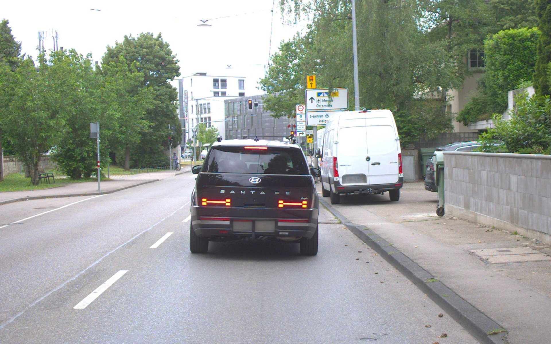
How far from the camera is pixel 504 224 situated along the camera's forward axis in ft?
53.2

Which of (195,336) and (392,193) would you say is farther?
(392,193)

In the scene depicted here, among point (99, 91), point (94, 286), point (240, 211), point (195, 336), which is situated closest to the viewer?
point (195, 336)

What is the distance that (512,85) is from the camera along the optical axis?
3793cm

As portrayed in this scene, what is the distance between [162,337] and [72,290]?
277cm

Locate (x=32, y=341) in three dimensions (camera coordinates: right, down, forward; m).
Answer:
(-1.93, 1.38, 7.90)

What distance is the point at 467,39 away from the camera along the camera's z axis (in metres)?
45.3

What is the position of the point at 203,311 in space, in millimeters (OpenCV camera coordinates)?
(-672, 1360, 9419)

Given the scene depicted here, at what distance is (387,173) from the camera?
2709 centimetres

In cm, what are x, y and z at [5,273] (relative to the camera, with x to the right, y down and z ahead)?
(-338, 132, 1241)

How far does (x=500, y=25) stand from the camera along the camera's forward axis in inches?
1761

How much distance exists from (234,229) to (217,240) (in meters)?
0.52

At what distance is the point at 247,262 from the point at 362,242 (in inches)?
150

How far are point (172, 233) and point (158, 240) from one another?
1.29m

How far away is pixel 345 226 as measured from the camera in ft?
68.9

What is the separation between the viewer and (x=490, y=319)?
843 centimetres

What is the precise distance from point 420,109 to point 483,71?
510 cm

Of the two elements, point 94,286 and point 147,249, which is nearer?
point 94,286

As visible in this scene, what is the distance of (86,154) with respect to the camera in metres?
55.3

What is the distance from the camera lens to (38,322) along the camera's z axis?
8.62m

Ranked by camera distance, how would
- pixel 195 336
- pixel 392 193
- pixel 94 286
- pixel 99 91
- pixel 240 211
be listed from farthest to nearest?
pixel 99 91 > pixel 392 193 > pixel 240 211 > pixel 94 286 > pixel 195 336

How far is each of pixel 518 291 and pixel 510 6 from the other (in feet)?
118

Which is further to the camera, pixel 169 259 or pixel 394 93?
pixel 394 93
